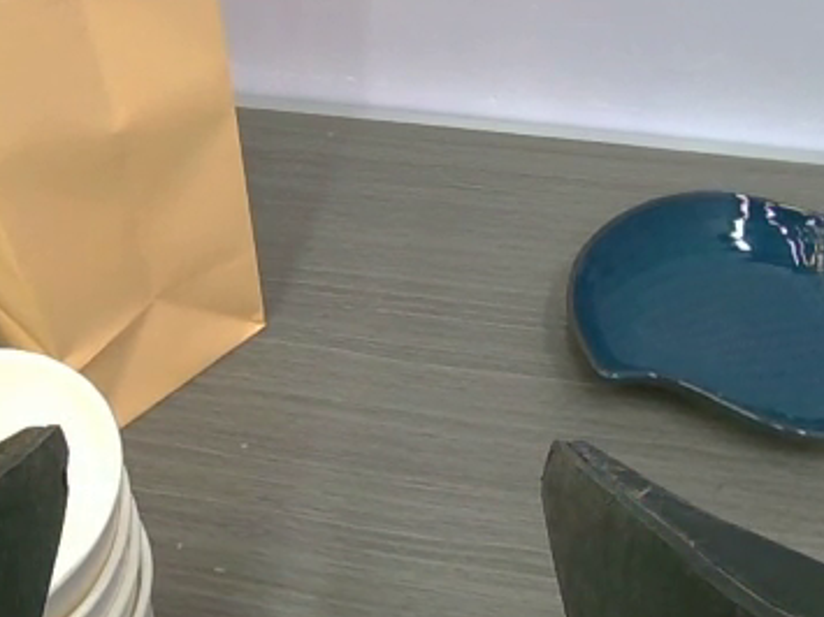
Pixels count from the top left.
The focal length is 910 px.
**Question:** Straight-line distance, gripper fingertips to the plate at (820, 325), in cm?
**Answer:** about 38.5 centimetres

